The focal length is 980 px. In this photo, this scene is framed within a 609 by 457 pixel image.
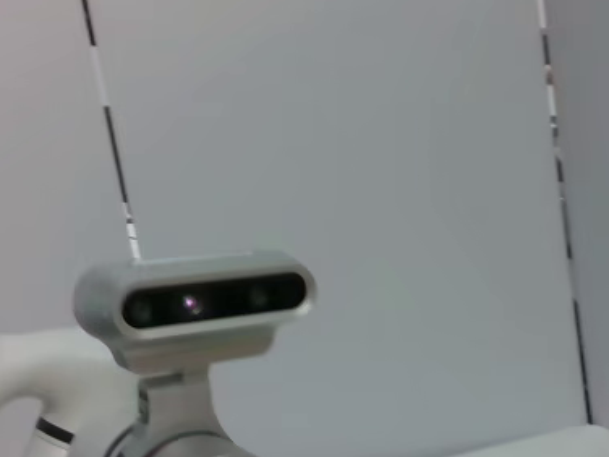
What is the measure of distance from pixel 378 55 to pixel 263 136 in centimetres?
12.6

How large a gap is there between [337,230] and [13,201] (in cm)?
27.5

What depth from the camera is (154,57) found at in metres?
0.86

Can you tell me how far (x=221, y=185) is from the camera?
34.50 inches

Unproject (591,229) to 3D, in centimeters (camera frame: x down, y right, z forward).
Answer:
(0.0, 26.4, 88.4)

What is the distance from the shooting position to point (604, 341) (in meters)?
0.89

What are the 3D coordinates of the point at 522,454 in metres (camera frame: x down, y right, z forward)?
(0.211, 0.202, 0.891)

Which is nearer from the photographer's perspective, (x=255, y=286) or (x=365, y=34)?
(x=255, y=286)

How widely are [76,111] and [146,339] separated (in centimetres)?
52.4

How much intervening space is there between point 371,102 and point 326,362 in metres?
0.24

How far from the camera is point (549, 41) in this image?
902 millimetres

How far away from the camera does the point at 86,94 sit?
85.5cm

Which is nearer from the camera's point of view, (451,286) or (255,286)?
(255,286)

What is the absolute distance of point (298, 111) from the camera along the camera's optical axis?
2.885ft

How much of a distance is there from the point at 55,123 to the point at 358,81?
0.853 ft

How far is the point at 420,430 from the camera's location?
919 millimetres

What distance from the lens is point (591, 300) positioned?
905 mm

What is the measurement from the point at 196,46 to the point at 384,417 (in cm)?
37.5

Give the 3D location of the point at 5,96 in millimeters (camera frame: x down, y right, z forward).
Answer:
(-107, -243, 845)

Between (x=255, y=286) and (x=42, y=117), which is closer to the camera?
(x=255, y=286)

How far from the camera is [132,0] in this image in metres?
0.85
